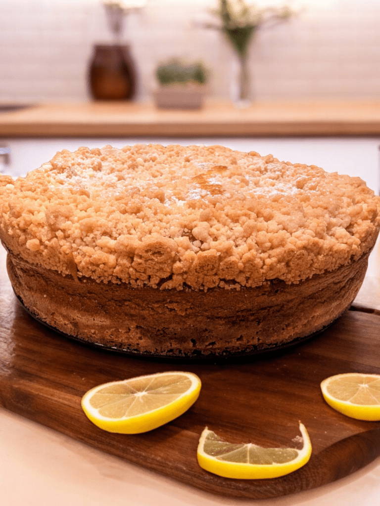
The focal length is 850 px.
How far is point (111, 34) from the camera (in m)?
2.744
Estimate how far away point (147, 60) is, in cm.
277.4
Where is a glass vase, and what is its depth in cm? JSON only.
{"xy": [241, 83], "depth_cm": 261.9}
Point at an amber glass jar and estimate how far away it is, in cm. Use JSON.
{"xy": [112, 72], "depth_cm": 264.3}
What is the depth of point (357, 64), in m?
2.742
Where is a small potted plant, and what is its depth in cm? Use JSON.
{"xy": [180, 85], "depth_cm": 245.9}
